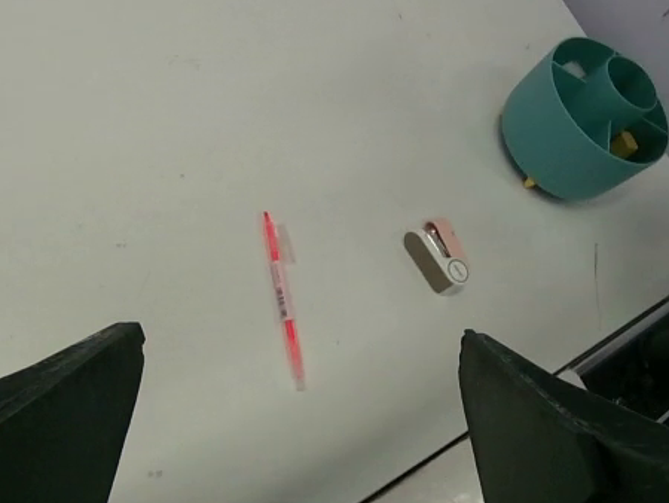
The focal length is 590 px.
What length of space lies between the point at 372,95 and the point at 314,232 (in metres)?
0.173

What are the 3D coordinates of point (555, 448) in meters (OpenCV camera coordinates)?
(0.033, 0.030, 0.087)

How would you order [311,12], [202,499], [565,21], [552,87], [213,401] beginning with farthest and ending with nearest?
1. [565,21]
2. [311,12]
3. [552,87]
4. [213,401]
5. [202,499]

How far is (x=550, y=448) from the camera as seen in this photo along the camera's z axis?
8.9cm

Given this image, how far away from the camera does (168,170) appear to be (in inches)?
17.87

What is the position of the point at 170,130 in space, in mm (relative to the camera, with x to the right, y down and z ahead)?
(-132, -97, 470)

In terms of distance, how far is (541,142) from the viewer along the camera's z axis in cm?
56.1

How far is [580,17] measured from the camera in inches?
32.41

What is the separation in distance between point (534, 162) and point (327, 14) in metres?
0.255

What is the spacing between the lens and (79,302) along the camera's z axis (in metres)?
0.387

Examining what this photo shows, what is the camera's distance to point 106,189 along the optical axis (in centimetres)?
42.8

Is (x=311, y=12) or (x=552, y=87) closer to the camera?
(x=552, y=87)

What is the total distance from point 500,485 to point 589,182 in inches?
20.12

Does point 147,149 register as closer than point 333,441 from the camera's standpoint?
No

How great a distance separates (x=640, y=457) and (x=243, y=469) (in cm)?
35.3

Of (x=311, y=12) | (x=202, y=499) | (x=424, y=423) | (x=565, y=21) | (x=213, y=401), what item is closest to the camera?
(x=202, y=499)

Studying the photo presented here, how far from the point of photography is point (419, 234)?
1.637 feet

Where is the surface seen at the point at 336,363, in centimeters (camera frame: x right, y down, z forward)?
(0.2, 8.6, 44.4)

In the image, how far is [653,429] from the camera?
8.4cm

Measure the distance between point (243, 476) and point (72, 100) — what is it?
1.010 feet

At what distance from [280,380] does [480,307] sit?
20.3 centimetres

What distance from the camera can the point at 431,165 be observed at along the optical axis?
22.42 inches

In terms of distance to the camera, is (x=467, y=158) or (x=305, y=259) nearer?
(x=305, y=259)
